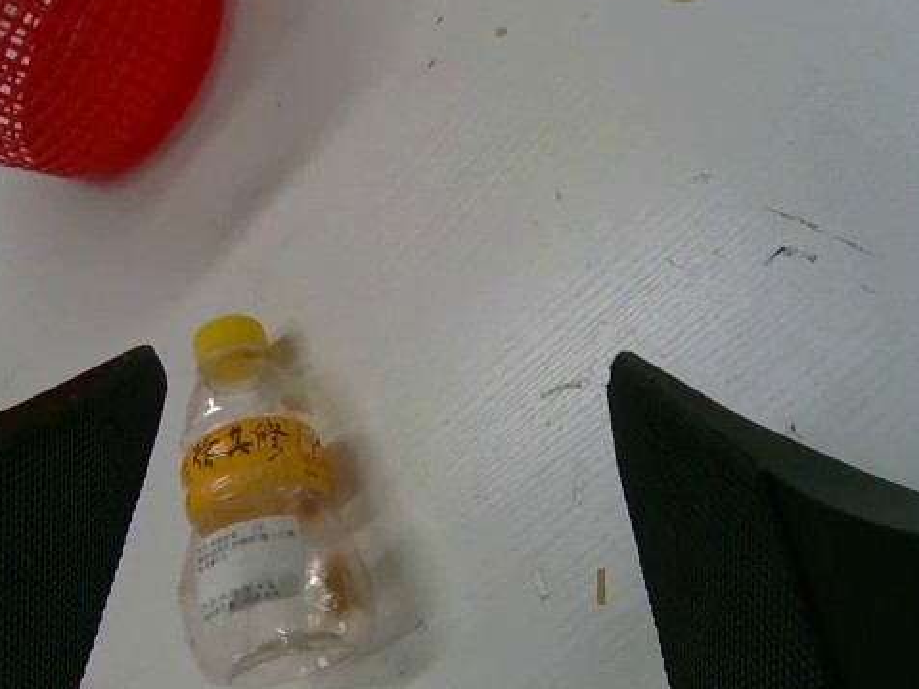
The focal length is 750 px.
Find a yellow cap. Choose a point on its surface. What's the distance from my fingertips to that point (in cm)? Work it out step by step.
Where the fingertips would meet: pixel (384, 370), depth ≈ 14.9 cm
Yellow cap: pixel (234, 332), depth ≈ 32.4 cm
Forward = object depth - fingertip depth = 32.4 - 14.9 = 17.5 cm
Right of the fingertips ≈ -7.2 cm
Down from the fingertips ≈ 0.3 cm
Straight-line distance = sqrt(forward^2 + right^2 + down^2) = sqrt(17.5^2 + (-7.2)^2 + 0.3^2) = 18.9 cm
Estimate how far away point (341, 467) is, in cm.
31.1
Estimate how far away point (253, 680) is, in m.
0.258
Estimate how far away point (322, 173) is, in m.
0.359
